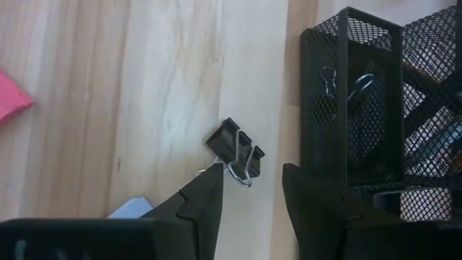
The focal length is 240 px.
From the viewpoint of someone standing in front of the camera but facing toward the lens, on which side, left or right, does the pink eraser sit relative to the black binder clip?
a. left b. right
b.
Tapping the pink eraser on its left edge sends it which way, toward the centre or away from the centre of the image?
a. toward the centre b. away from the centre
a.
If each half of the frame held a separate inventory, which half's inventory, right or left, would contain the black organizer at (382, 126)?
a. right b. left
a.
